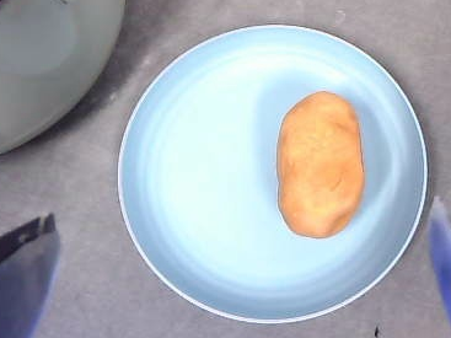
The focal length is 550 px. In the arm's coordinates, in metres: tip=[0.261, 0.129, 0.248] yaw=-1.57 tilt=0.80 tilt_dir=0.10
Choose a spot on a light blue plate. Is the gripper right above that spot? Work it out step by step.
Light blue plate: at (205, 224)
Where the gripper would land: (279, 315)
Offset right in the image ≈ -0.048 m
Offset up in the image ≈ 0.059 m
Image right, in the arm's axes = (cos(yaw), sin(yaw)) = (cos(-1.57), sin(-1.57)) = (0.001, -1.000)
Image up, in the arm's axes = (-sin(yaw), cos(yaw)) = (1.000, 0.001)
Move = offset right × image right + offset up × image up = -0.048 × (0.001, -1.000) + 0.059 × (1.000, 0.001) = (0.059, 0.048) m
Goal = tip + move = (0.261, 0.129) + (0.059, 0.048) = (0.320, 0.177) m
Length of the move = √(0.059² + 0.048²) = 0.076 m
Lined up (within 0.02 m)? 0.076 ≥ 0.02, so no
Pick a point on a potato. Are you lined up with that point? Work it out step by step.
Potato: at (320, 153)
Where the gripper would land: (279, 315)
Offset right in the image ≈ 0.027 m
Offset up in the image ≈ 0.086 m
Image right, in the arm's axes = (cos(yaw), sin(yaw)) = (cos(-1.57), sin(-1.57)) = (0.001, -1.000)
Image up, in the arm's axes = (-sin(yaw), cos(yaw)) = (1.000, 0.001)
Move = offset right × image right + offset up × image up = 0.027 × (0.001, -1.000) + 0.086 × (1.000, 0.001) = (0.086, -0.027) m
Goal = tip + move = (0.261, 0.129) + (0.086, -0.027) = (0.347, 0.102) m
Length of the move = √(0.086² + (-0.027)²) = 0.090 m
Lined up (within 0.02 m)? 0.090 ≥ 0.02, so no
